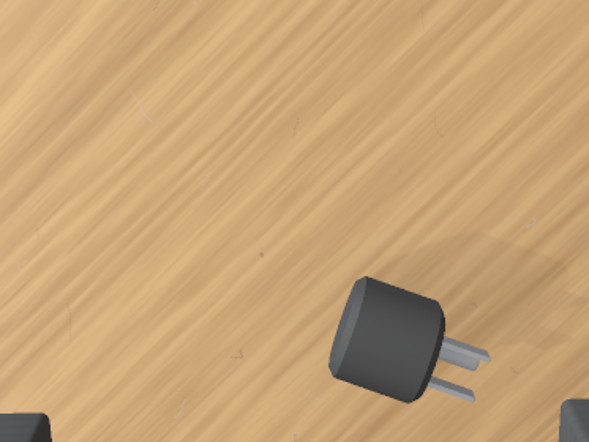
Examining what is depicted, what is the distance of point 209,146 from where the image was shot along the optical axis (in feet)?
0.999

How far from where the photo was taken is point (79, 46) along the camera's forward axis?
30.2 centimetres

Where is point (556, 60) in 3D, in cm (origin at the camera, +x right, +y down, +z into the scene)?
(7.9, -4.8, 29.2)

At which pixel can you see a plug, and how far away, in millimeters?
(397, 343), 275 millimeters

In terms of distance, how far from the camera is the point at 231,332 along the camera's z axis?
315 mm

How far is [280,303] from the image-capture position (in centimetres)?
31.2

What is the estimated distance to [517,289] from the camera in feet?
1.002

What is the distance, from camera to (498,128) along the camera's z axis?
0.297 metres

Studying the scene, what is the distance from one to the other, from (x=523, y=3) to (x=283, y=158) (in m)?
0.086

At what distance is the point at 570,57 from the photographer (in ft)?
0.955

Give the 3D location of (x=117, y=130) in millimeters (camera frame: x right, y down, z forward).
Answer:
(-55, -28, 306)

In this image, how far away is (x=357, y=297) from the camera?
0.922 ft
